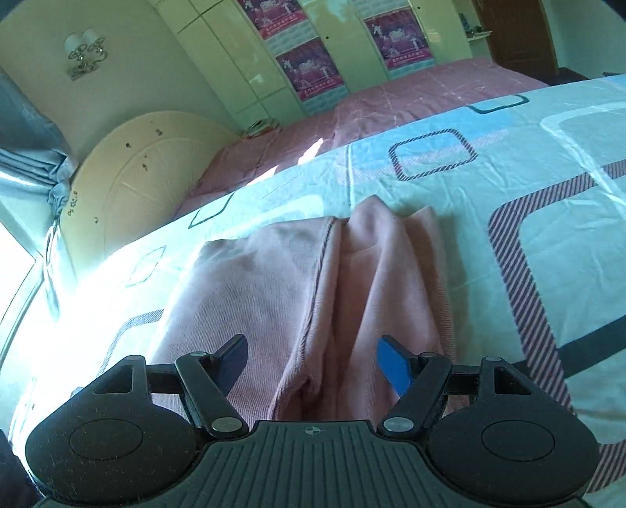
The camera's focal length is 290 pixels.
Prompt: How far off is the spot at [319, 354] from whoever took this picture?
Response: 18.3 centimeters

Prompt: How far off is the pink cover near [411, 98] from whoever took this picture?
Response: 109.6 centimeters

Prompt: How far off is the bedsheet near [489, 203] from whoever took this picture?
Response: 23.6 centimeters

